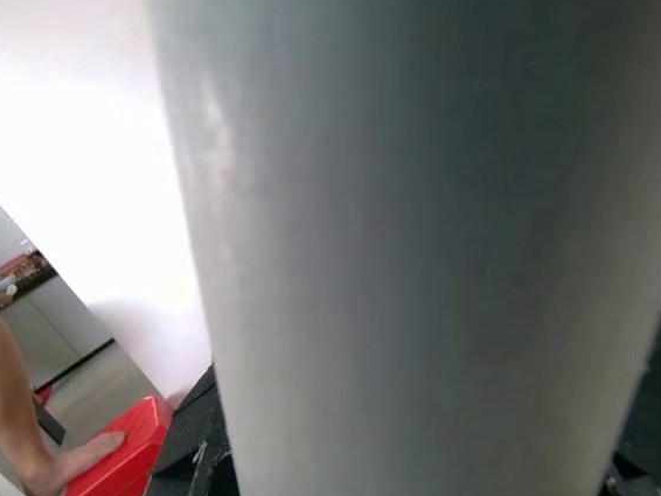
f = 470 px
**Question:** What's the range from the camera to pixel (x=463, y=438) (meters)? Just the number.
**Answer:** 0.054

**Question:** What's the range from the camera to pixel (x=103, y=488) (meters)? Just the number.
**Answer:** 1.017

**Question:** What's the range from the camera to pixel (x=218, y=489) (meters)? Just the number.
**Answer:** 0.063

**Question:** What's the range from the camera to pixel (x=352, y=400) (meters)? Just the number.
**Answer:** 0.052

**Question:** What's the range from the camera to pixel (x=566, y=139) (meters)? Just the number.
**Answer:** 0.043

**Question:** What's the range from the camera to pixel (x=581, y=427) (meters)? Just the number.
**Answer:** 0.056

